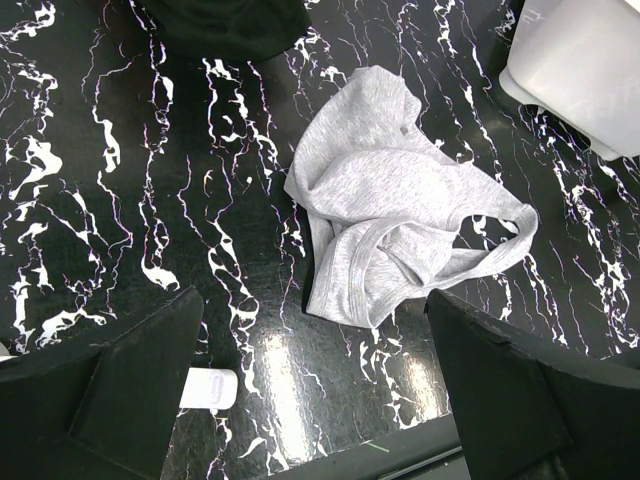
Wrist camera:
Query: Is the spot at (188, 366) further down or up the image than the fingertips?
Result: down
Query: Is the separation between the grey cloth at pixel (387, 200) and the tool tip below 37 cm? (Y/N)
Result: Y
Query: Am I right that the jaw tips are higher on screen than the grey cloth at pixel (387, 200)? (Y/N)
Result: N
